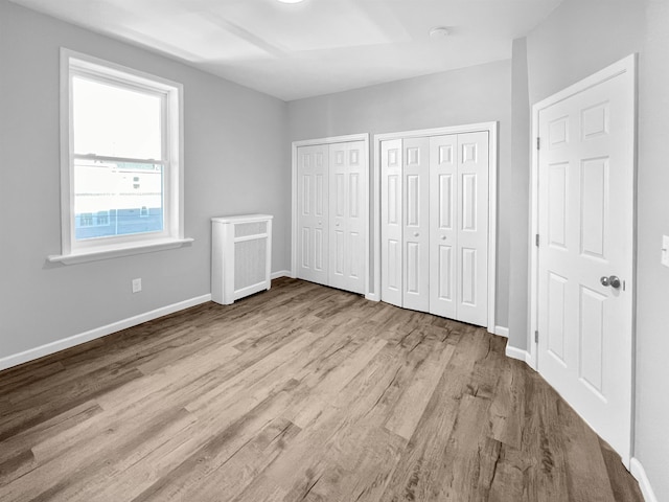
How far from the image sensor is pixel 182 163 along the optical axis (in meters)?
3.92

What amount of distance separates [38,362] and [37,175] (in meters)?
1.44

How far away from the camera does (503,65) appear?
3471mm

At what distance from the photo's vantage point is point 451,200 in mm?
3793

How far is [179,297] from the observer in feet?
13.3

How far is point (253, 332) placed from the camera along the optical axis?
350 cm

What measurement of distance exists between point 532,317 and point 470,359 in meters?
0.58

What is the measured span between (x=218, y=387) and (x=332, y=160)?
330 cm

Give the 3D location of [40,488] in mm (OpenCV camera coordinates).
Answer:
(-1289, 1042, 1600)

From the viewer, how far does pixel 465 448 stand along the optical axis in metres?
1.90

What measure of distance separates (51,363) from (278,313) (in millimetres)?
1990

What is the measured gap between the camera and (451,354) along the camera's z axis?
10.0 feet

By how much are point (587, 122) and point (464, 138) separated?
5.29 feet

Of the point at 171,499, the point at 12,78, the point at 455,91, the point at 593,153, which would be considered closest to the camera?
the point at 171,499

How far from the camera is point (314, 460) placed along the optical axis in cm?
180

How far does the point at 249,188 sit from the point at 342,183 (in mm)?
1238

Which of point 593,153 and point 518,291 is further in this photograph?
point 518,291

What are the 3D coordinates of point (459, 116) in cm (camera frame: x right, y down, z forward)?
(127, -136, 370)

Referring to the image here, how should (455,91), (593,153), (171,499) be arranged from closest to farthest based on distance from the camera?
(171,499)
(593,153)
(455,91)

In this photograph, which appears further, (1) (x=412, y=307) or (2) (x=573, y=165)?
(1) (x=412, y=307)

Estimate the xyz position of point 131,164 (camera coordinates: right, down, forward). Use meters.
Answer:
(-1.99, -0.84, 3.58)

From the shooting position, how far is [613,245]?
1923 millimetres

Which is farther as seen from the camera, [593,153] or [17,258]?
[17,258]
